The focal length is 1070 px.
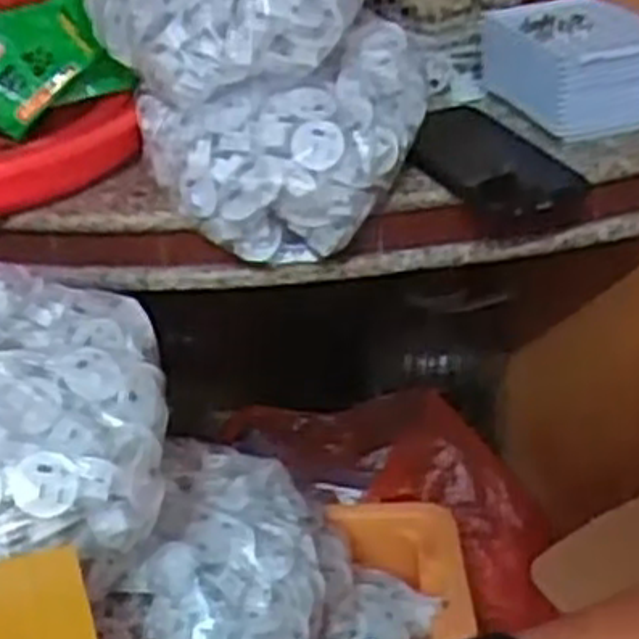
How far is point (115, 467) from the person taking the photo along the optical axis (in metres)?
0.541

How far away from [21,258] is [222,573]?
11.23 inches

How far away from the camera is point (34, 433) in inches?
21.68

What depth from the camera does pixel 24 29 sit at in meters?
0.744

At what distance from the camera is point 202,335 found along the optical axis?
1205mm

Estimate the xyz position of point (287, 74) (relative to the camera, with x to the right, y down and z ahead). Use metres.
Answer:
(-0.021, -0.158, 0.699)

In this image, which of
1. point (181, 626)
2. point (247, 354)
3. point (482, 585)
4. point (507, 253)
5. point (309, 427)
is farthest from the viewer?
point (247, 354)

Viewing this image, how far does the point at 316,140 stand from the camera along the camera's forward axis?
68.0cm

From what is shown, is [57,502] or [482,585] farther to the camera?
[482,585]

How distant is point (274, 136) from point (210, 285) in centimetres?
12.7

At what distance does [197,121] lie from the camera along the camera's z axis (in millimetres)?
704

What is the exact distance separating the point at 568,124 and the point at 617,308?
23.4 centimetres

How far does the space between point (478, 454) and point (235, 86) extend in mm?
487

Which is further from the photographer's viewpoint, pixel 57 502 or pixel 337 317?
pixel 337 317

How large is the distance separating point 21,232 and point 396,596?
387 mm

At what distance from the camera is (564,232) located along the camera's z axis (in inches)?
31.17

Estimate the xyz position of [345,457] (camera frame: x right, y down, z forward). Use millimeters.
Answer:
(26, 140, 1092)

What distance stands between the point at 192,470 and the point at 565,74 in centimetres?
39.3

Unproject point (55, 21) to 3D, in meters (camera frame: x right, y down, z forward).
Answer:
(-0.185, -0.209, 0.746)

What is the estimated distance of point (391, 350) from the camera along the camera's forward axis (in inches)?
49.59

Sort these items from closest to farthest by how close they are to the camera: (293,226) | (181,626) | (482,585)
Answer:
(181,626) < (293,226) < (482,585)

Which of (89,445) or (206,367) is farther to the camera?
(206,367)

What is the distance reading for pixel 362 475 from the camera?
43.17 inches
